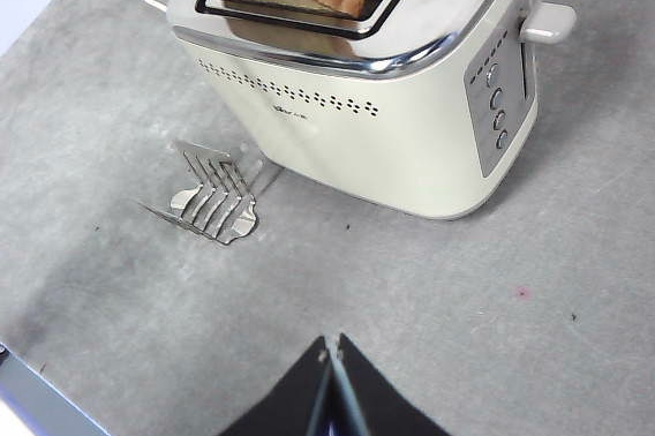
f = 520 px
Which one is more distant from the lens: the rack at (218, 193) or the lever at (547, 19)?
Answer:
the rack
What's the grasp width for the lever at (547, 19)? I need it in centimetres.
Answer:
2.8 centimetres
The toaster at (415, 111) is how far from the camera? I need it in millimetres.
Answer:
309 millimetres
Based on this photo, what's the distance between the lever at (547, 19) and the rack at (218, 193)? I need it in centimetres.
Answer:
34.4 centimetres
